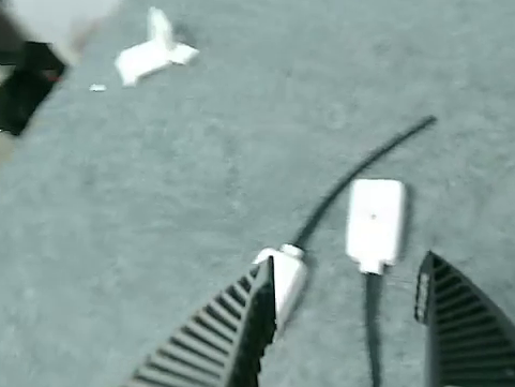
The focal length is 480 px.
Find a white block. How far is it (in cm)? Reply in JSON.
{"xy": [373, 221], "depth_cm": 28.2}
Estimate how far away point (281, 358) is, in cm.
28.1
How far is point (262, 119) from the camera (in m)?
0.361
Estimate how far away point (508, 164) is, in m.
0.297
